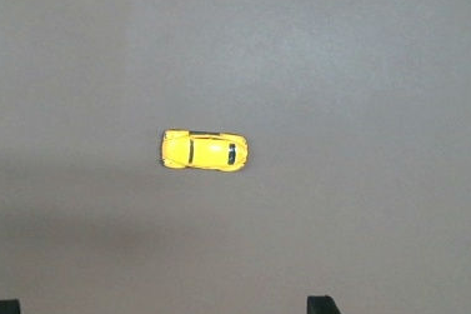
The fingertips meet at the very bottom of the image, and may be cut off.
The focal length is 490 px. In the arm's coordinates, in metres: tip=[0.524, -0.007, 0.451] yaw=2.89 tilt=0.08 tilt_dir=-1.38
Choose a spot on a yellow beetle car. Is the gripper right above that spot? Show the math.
Yellow beetle car: at (185, 148)
Where the gripper would land: (197, 161)
Offset right in the image ≈ -0.013 m
Offset up in the image ≈ 0.016 m
Image right, in the arm's axes = (cos(yaw), sin(yaw)) = (cos(2.89), sin(2.89)) = (-0.969, 0.249)
Image up, in the arm's axes = (-sin(yaw), cos(yaw)) = (-0.249, -0.969)
Move = offset right · image right + offset up · image up = -0.013 · (-0.969, 0.249) + 0.016 · (-0.249, -0.969) = (0.009, -0.019) m
New position = tip + move = (0.524, -0.007) + (0.009, -0.019) = (0.533, -0.026) m
Distance to move = √(0.009² + (-0.019)²) = 0.021 m
Lined up (within 0.02 m)? 0.021 ≥ 0.02, so no
